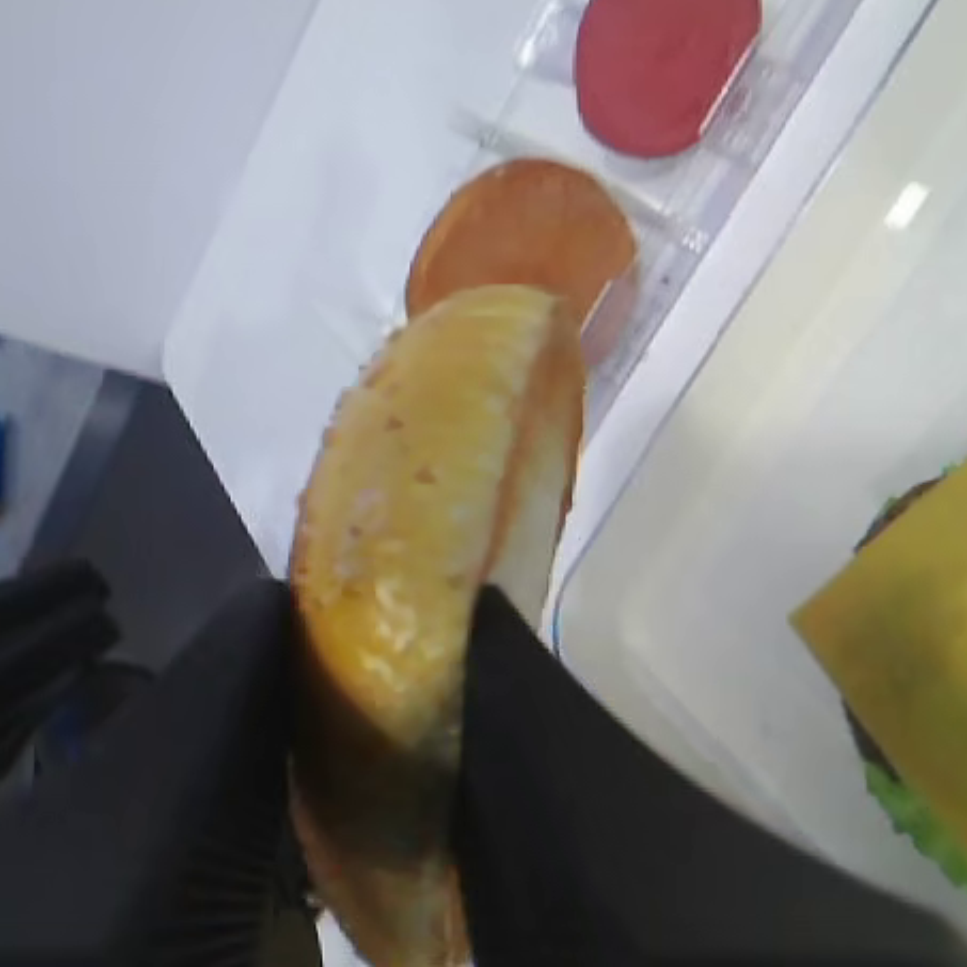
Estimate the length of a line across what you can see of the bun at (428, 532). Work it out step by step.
True span ≈ 7.9 cm
Opposite edges: (341, 923), (482, 290)
Span in the image = √((482 − 341)² + (923 − 290)²) = 649 px
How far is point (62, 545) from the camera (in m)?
0.940
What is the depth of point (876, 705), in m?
0.261
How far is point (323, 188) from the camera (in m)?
0.692
